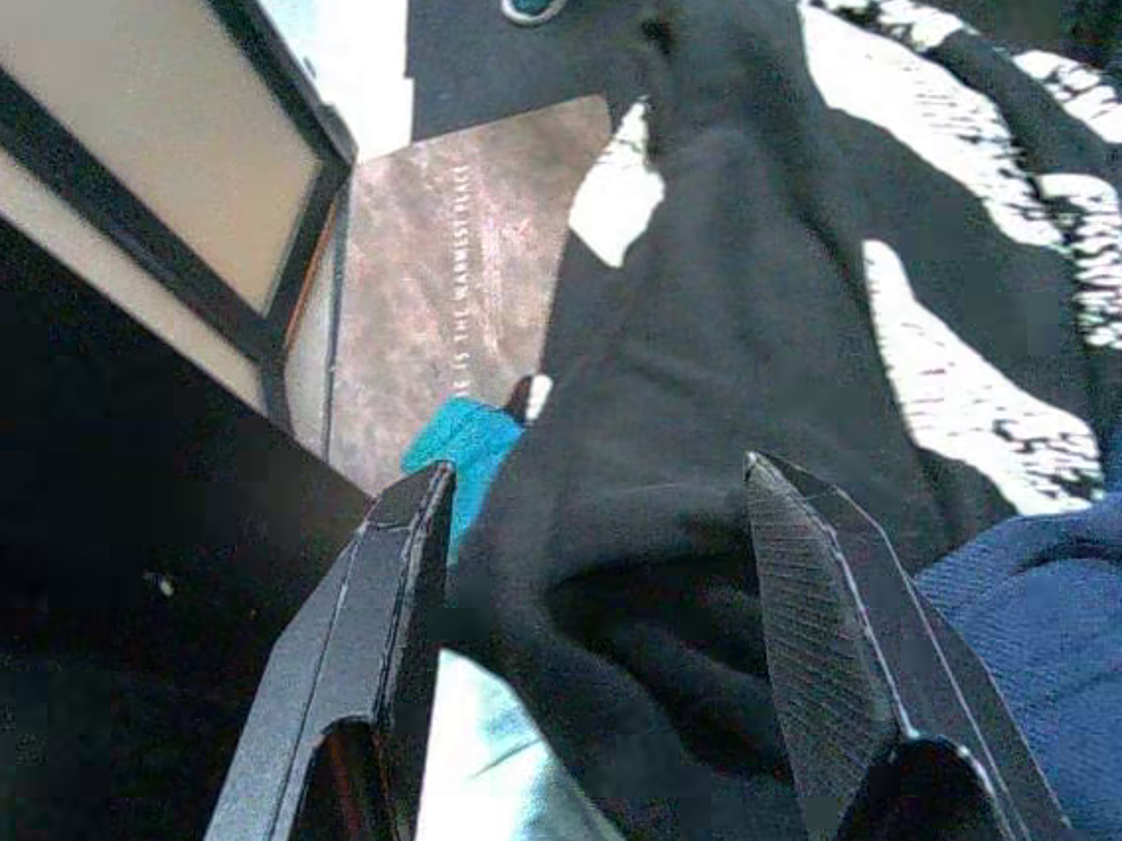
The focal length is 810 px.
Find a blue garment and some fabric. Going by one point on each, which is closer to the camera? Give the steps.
Blue garment: pixel (471, 435), depth ≈ 23.2 cm
Fabric: pixel (866, 287), depth ≈ 15.8 cm
Depths: 15.8 < 23.2
Closer to the camera: fabric
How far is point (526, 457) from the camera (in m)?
0.165
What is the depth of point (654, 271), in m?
0.175
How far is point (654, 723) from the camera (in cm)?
14.3
